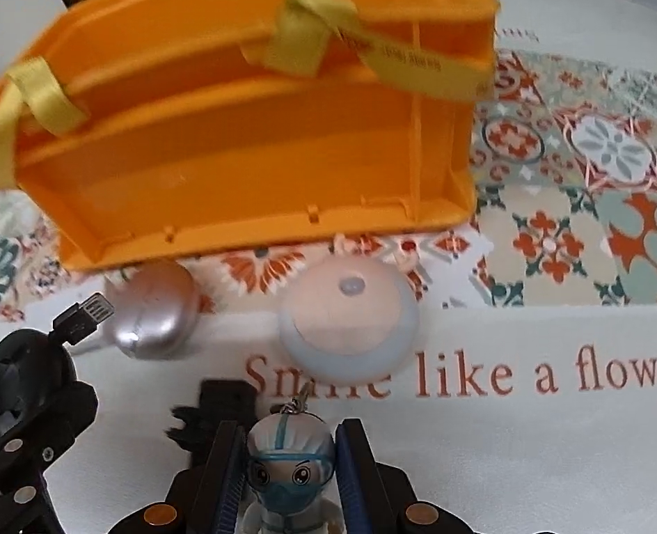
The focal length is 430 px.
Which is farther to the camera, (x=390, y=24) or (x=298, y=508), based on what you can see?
(x=390, y=24)

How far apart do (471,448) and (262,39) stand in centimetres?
20.6

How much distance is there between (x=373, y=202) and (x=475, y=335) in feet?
0.320

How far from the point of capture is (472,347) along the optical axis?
0.724 feet

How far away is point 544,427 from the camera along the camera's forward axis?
0.625ft

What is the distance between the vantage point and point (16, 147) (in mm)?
174

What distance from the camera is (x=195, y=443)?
18.9cm

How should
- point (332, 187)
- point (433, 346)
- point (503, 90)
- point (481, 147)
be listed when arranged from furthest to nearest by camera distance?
point (503, 90) > point (481, 147) > point (332, 187) > point (433, 346)

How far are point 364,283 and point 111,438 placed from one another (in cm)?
17.1

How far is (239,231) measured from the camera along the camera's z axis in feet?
0.866

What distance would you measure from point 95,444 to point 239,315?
120mm

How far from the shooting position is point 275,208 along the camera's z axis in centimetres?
26.0

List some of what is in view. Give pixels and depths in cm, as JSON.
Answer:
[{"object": "tabletop", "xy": [596, 472], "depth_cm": 17.2}, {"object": "masked figurine keychain", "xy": [291, 496], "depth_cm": 9.9}, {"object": "orange bin", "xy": [241, 152], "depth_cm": 22.0}]

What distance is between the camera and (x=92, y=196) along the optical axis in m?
0.236

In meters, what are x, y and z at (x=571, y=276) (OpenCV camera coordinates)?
(0.150, 0.001, 0.235)

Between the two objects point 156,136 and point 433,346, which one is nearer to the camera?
point 156,136

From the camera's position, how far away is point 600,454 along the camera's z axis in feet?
0.580

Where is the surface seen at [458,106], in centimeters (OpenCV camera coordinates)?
(6.8, -8.5, 20.7)
